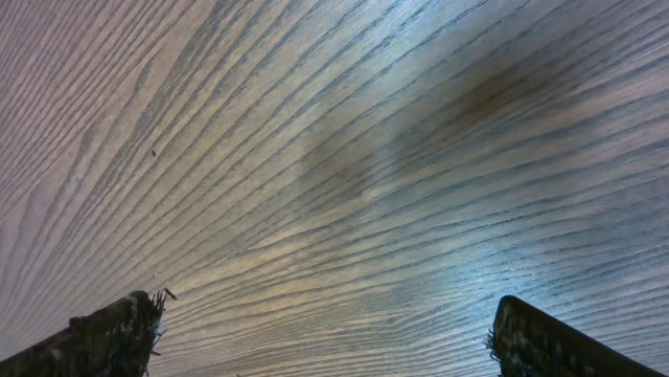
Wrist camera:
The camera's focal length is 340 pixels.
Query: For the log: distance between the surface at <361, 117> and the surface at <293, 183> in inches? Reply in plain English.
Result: Measured in 3D, the distance from the surface at <361, 117> to the surface at <293, 183> is 2.1 inches.
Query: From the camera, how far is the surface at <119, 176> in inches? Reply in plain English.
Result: The photo places the surface at <119, 176> at a depth of 8.9 inches.
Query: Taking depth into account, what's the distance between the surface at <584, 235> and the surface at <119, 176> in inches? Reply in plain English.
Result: A straight line from the surface at <584, 235> to the surface at <119, 176> would be 10.4 inches long.
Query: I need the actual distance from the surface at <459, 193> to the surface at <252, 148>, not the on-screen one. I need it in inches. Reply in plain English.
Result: The direct distance between the surface at <459, 193> and the surface at <252, 148> works out to 4.2 inches.
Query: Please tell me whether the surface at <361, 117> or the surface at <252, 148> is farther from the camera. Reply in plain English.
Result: Looking at the surface at <361, 117> and the surface at <252, 148>, the one further back is the surface at <252, 148>.
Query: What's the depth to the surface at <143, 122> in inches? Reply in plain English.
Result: In camera coordinates, the surface at <143, 122> has a depth of 8.0 inches.
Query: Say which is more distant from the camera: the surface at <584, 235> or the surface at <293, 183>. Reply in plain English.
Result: Of the surface at <584, 235> and the surface at <293, 183>, the more distant from the viewpoint is the surface at <293, 183>.
